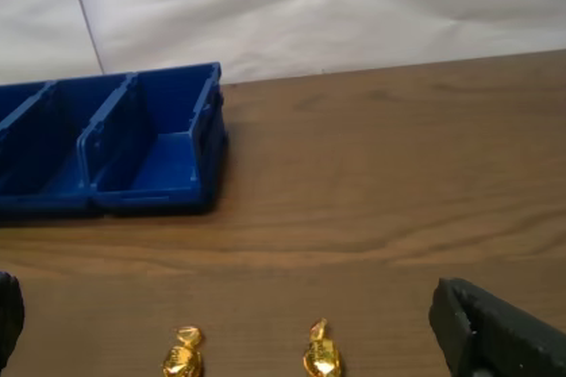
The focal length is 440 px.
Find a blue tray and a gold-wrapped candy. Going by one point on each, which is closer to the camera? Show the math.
Blue tray: at (103, 143), depth ~ 39.2 cm
Gold-wrapped candy: at (322, 361), depth ~ 24.0 cm
Depths: 24.0 < 39.2
Closer to the camera: gold-wrapped candy
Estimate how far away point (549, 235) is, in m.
0.309
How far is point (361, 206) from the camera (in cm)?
36.5
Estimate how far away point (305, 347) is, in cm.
26.5
